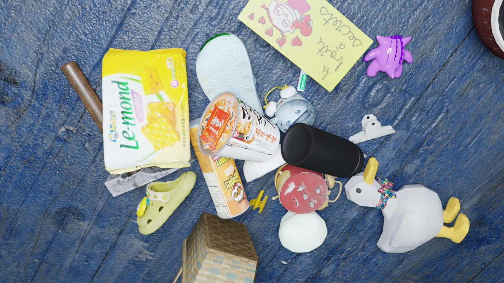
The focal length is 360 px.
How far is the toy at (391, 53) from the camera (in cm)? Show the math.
Opposite edges: (363, 58), (412, 59)
Real span parallel to the image plane ~ 9.9 cm
Span in pixels = sqrt((412 - 363)**2 + (59 - 58)**2) = 49 px
Depth = focal length * real span / span in pixels = 360 * 9.9 / 49 = 72.7 cm
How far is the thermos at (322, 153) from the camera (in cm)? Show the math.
Opposite edges: (282, 138), (362, 165)
Real span parallel to the image plane ~ 17.9 cm
Span in pixels = sqrt((362 - 282)**2 + (165 - 138)**2) = 84 px
Depth = focal length * real span / span in pixels = 360 * 17.9 / 84 = 76.7 cm
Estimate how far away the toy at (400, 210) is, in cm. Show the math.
Opposite edges: (345, 184), (460, 241)
Real span parallel to the image plane ~ 30.2 cm
Span in pixels = sqrt((460 - 345)**2 + (241 - 184)**2) = 128 px
Depth = focal length * real span / span in pixels = 360 * 30.2 / 128 = 84.9 cm
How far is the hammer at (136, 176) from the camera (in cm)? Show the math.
Opposite edges: (61, 67), (166, 175)
Real span parallel to the image plane ~ 31.7 cm
Span in pixels = sqrt((166 - 61)**2 + (175 - 67)**2) = 151 px
Depth = focal length * real span / span in pixels = 360 * 31.7 / 151 = 75.6 cm
